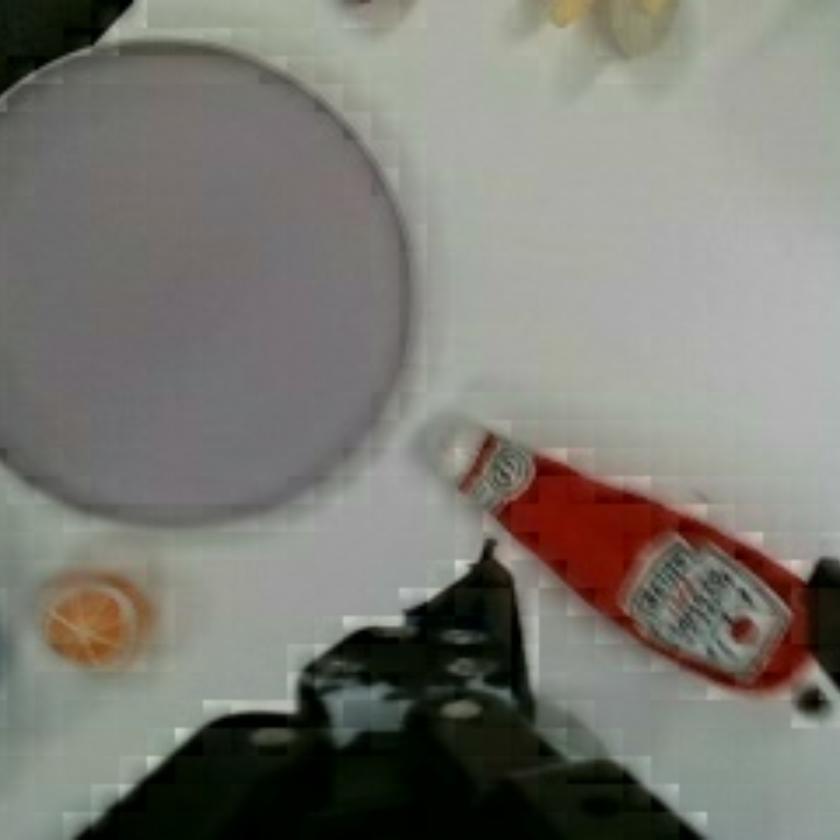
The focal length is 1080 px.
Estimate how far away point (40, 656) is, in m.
0.556
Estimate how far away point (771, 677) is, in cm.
51.6
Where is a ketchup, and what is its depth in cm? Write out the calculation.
Pixel: (691, 589)
Endpoints: (598, 612), (653, 502)
Size in pixels = sqrt((653 - 598)^2 + (612 - 502)^2) = 123 px
Physical size: about 6.1 cm
Depth = focal length * physical size / size in pixels = 1080 * 6.1 / 123 = 53.6 cm
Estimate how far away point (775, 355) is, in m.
0.572
